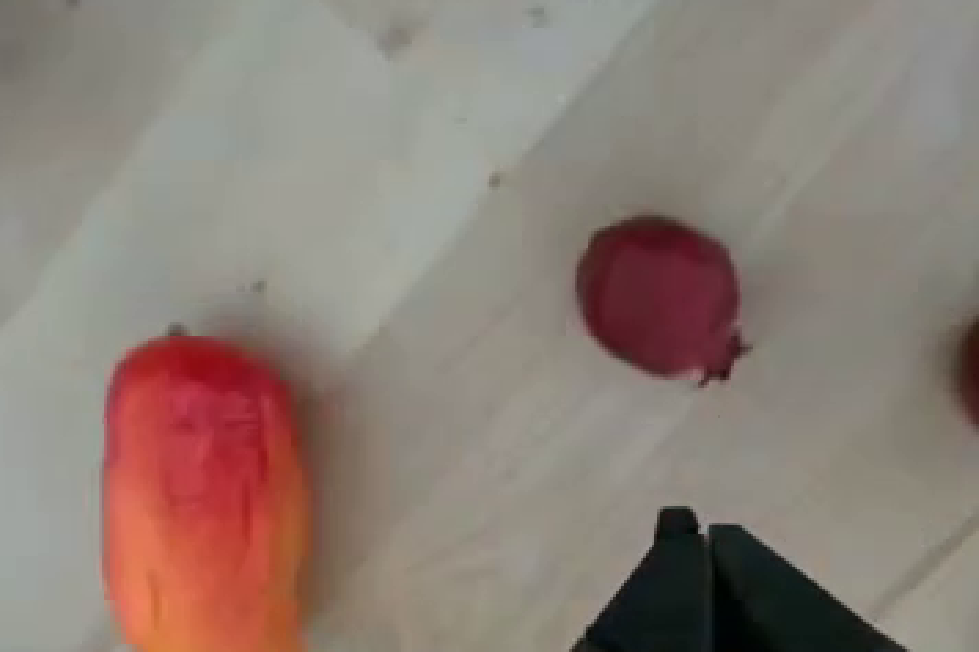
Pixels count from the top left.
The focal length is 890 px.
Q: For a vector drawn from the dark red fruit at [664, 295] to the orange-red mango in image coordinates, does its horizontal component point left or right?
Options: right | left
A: left
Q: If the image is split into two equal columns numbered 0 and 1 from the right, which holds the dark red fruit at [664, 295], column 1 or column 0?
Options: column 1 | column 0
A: column 0
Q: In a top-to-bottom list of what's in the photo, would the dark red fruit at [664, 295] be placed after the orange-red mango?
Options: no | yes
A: no
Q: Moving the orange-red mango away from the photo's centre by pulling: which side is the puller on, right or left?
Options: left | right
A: left
